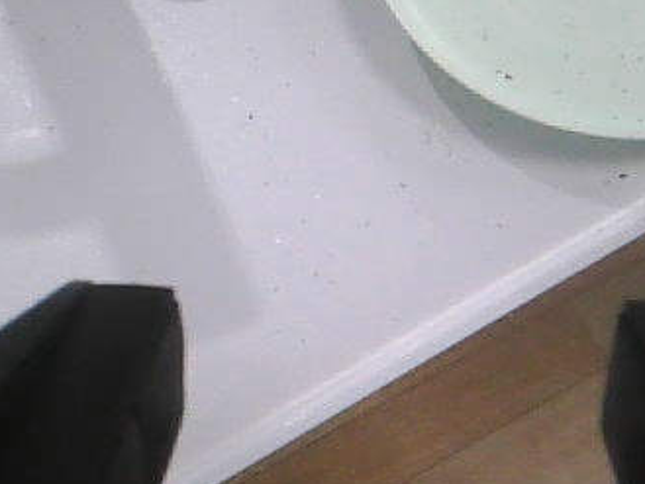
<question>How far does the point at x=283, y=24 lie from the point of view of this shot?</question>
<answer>0.338 metres.</answer>
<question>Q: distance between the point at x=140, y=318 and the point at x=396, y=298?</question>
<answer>0.205 metres.</answer>
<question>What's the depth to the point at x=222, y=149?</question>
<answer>0.328 metres.</answer>
